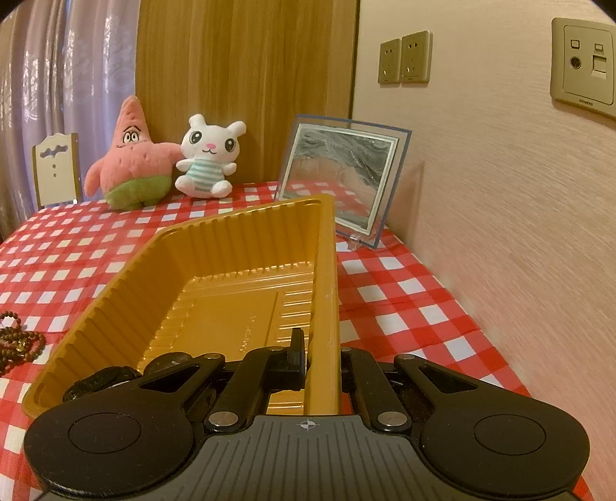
Relative to the camera, the wall located at (500, 231) sits at a depth of 24 cm.
The white bunny plush located at (208, 162) is at a depth of 51 cm.
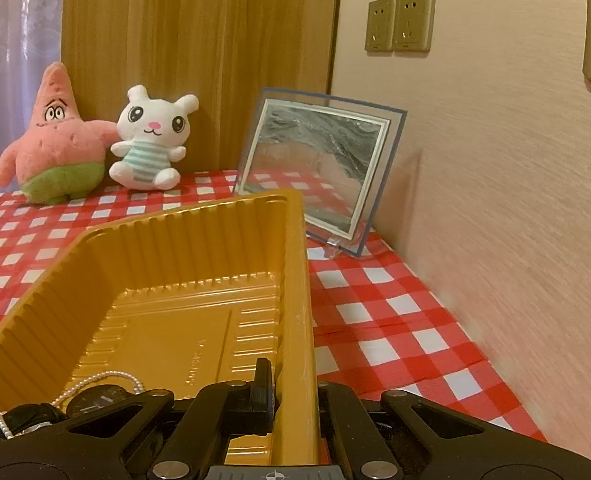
Relative to the camera, the spot at (394, 45) sits at a depth of 40 cm.
The spot at (403, 350) is at a depth of 27 cm.
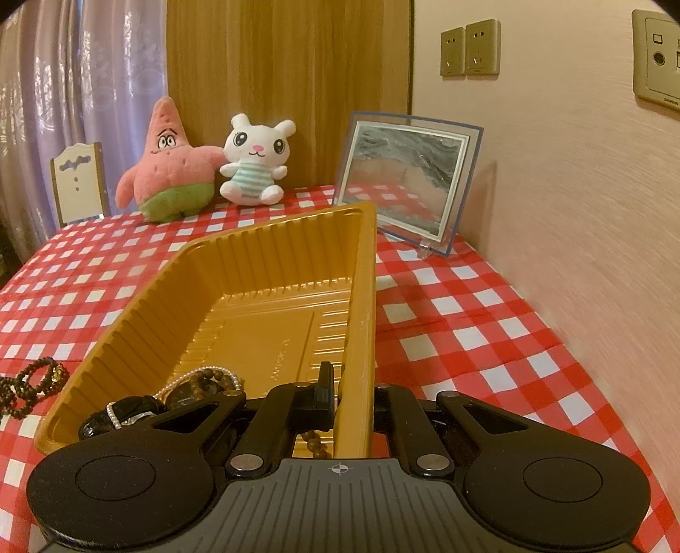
Relative to the camera, the spot at (411, 182) sits at a depth of 39 cm.
The checkered tablecloth located at (468, 306) is at a depth of 31 cm.
